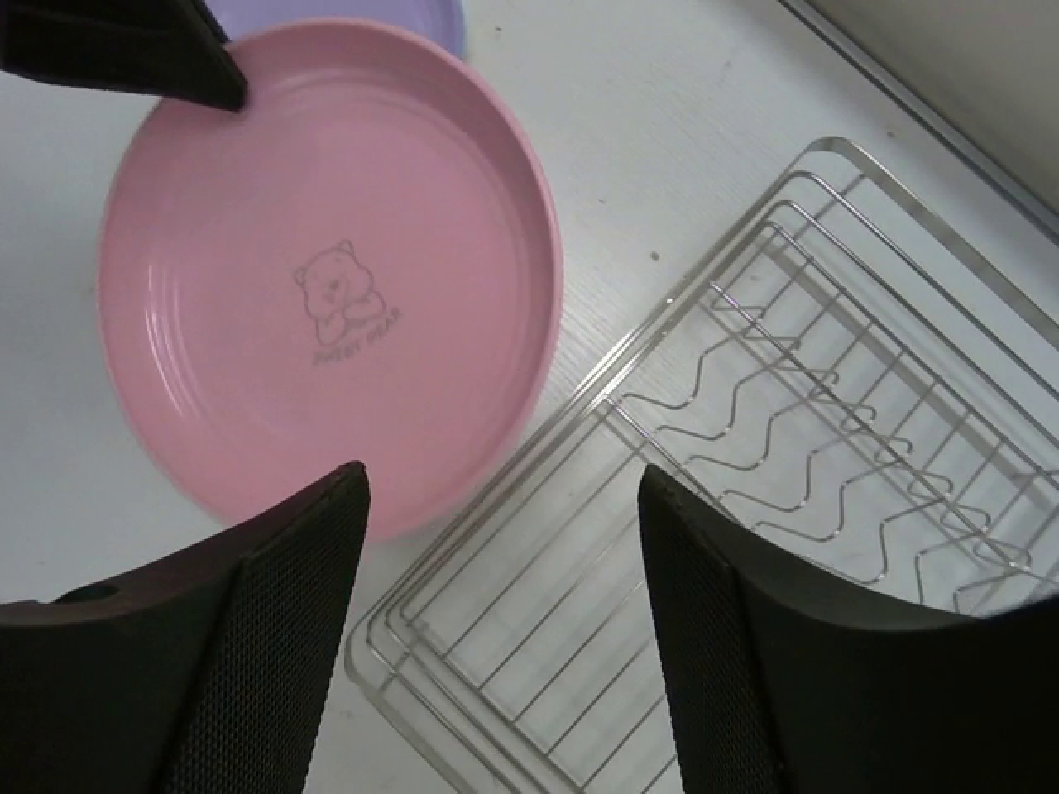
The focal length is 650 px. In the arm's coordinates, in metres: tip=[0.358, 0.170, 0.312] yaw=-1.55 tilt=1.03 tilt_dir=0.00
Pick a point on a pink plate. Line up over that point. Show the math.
Pink plate: at (333, 263)
Going straight down, the gripper lands at: (507, 492)
Gap right in the picture ≈ -0.071 m
Gap up in the picture ≈ 0.090 m
Picture right, in the arm's axes = (cos(yaw), sin(yaw)) = (cos(-1.55), sin(-1.55)) = (0.021, -1.000)
Picture up, in the arm's axes = (-sin(yaw), cos(yaw)) = (1.000, 0.021)
Move = gap right × picture right + gap up × picture up = -0.071 × (0.021, -1.000) + 0.090 × (1.000, 0.021) = (0.089, 0.073) m
Target = tip + move = (0.358, 0.170) + (0.089, 0.073) = (0.447, 0.243) m
Distance to move = √(0.089² + 0.073²) = 0.115 m
Lined up to begin with (within 0.02 m)? 0.115 ≥ 0.02, so no
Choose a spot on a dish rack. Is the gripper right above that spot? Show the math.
Dish rack: at (821, 379)
Going straight down, the gripper lands at: (507, 492)
Gap right in the picture ≈ 0.220 m
Gap up in the picture ≈ 0.079 m
Picture right, in the arm's axes = (cos(yaw), sin(yaw)) = (cos(-1.55), sin(-1.55)) = (0.021, -1.000)
Picture up, in the arm's axes = (-sin(yaw), cos(yaw)) = (1.000, 0.021)
Move = gap right × picture right + gap up × picture up = 0.220 × (0.021, -1.000) + 0.079 × (1.000, 0.021) = (0.084, -0.218) m
Target = tip + move = (0.358, 0.170) + (0.084, -0.218) = (0.442, -0.048) m
Distance to move = √(0.084² + (-0.218)²) = 0.234 m
Lined up (within 0.02 m)? 0.234 ≥ 0.02, so no
